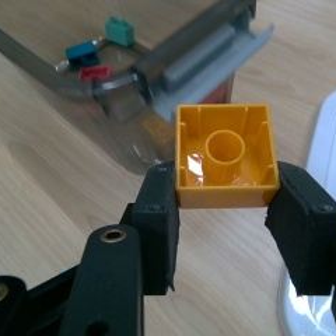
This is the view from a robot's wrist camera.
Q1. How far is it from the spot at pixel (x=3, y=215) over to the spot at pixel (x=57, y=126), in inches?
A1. Roughly 4in.

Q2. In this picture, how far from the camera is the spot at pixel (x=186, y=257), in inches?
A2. It's about 9in away.

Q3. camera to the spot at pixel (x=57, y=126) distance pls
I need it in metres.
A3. 0.32m.

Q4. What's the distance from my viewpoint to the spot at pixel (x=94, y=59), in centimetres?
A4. It's 36cm away.

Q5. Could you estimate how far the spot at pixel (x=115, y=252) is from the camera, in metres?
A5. 0.07m or so.

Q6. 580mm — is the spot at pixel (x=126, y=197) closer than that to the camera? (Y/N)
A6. Y

